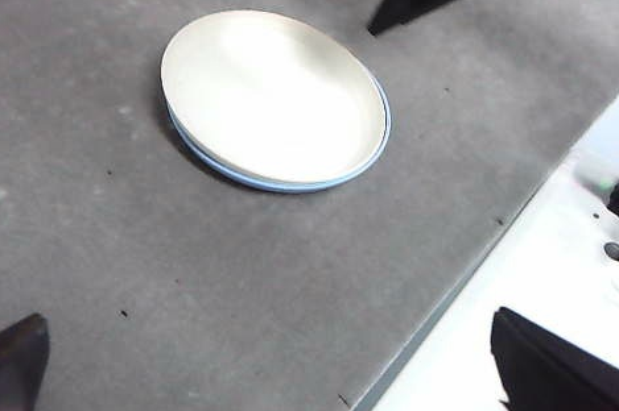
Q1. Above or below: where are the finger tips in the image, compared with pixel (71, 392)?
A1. above

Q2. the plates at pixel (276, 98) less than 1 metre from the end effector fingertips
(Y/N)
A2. Y

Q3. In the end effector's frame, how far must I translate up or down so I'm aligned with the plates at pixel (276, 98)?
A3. down 0.048 m

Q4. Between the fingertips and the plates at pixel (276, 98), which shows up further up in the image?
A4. the plates at pixel (276, 98)

